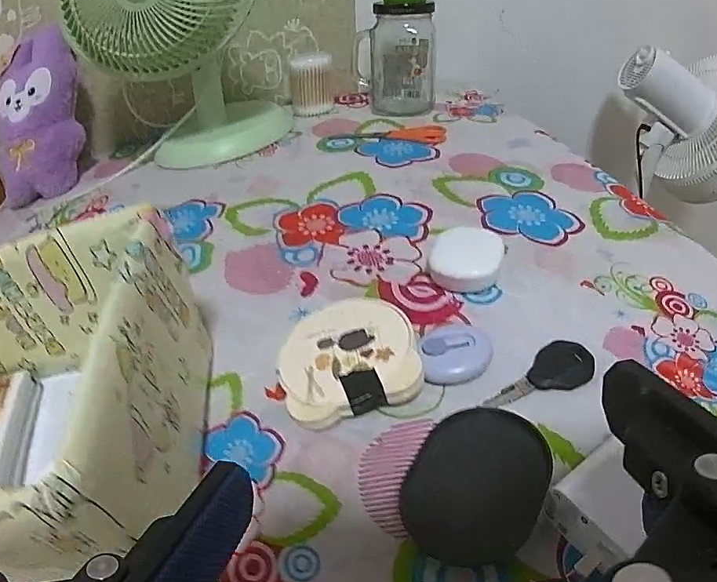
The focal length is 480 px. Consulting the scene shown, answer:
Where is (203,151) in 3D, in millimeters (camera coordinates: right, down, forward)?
(-174, -153, 498)

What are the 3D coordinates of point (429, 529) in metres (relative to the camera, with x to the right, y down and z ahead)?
(0.024, 0.087, 0.159)

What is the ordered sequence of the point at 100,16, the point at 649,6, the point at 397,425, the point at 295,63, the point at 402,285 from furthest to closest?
the point at 649,6 > the point at 295,63 > the point at 100,16 > the point at 402,285 > the point at 397,425

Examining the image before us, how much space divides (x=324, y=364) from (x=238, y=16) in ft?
1.147

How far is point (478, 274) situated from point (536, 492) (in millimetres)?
145

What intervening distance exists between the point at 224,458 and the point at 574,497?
0.518ft

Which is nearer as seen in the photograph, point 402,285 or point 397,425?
point 397,425

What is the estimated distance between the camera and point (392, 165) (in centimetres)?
44.6

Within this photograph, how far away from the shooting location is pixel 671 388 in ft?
0.264

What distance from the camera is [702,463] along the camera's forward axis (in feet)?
0.184

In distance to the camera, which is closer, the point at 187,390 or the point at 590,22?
the point at 187,390

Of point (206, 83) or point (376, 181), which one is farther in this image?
point (206, 83)

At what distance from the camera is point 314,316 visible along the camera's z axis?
271mm

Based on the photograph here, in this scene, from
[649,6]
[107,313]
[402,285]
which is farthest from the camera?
[649,6]

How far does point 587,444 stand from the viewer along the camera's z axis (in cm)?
19.8

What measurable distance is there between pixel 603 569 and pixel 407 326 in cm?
15.1

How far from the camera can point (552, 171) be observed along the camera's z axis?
422mm

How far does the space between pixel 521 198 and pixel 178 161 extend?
367mm

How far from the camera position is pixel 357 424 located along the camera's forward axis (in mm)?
224

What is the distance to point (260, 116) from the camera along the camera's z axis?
54.3 cm

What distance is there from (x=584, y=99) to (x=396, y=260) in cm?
65.1

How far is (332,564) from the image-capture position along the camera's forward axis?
0.560 feet

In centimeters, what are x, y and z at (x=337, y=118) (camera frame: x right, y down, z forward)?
(-3.1, -21.1, 56.8)
